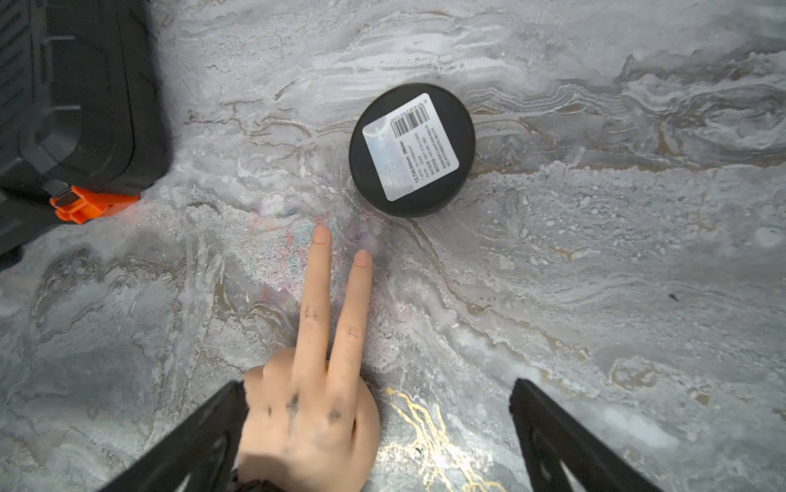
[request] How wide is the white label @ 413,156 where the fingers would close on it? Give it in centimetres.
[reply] ~5.0 centimetres
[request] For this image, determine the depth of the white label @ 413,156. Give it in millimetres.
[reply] ~181 millimetres
